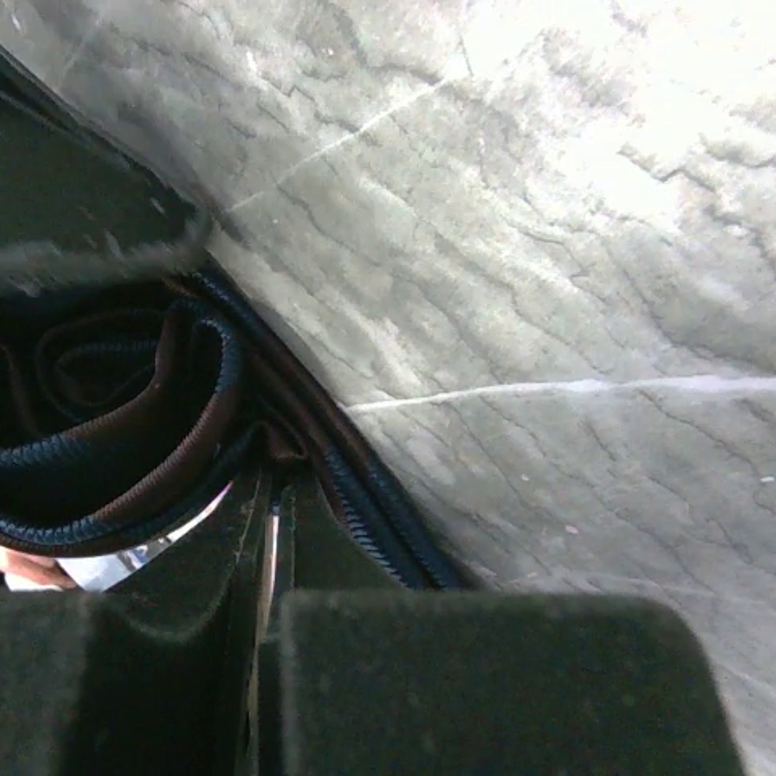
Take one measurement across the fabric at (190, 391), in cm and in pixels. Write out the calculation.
Physical span ≈ 4.7 cm
Endpoints: (179, 521), (201, 271)
Span in the image = √((201 - 179)² + (521 - 271)²) = 251 px
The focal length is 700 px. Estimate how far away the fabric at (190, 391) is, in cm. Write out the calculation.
Distance from the camera = focal length × physical span / span in the image = 700 × 4.7 / 251 = 13.1 cm
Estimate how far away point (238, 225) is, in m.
0.117
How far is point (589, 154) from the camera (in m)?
0.067
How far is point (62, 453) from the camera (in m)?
0.127
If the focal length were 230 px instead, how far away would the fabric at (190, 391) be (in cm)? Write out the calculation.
Distance from the camera = focal length × physical span / span in the image = 230 × 4.7 / 251 = 4.3 cm
